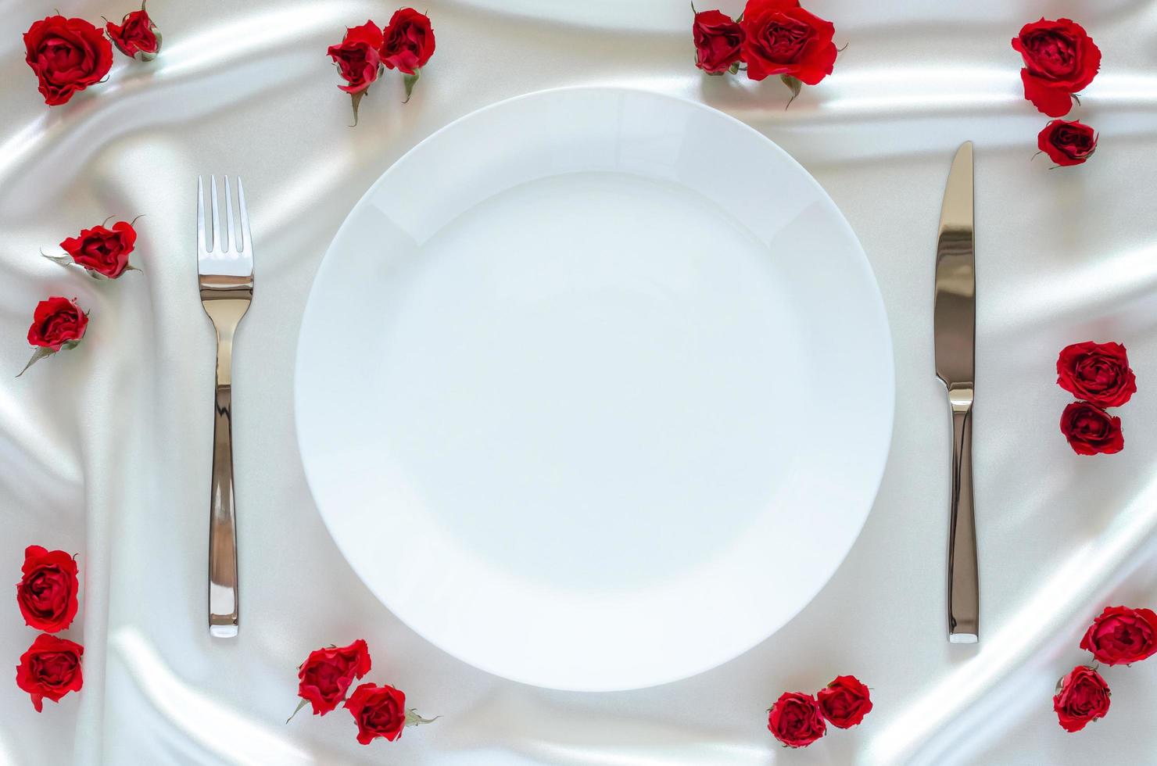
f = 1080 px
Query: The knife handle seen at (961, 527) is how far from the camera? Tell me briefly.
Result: From the viewpoint of this photo, the knife handle seen at (961, 527) is 48.7 centimeters away.
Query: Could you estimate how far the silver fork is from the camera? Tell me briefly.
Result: Along the camera's viewing axis, the silver fork is 49.4 centimeters out.
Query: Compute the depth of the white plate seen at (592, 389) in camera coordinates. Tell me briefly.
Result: Measured from the camera, the white plate seen at (592, 389) is 49.0 centimeters away.
